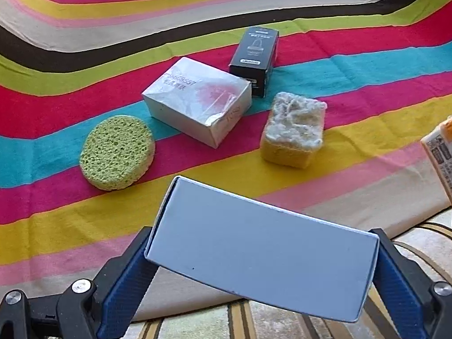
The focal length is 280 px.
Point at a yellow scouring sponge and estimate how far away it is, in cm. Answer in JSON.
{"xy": [293, 136], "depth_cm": 22.5}
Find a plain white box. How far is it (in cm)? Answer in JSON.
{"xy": [261, 257], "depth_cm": 8.9}
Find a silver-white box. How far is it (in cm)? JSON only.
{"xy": [198, 100], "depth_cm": 23.8}
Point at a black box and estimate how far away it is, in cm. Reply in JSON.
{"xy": [255, 54], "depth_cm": 27.1}
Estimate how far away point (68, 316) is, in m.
0.05
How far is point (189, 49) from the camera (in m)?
0.34
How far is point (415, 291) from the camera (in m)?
0.07
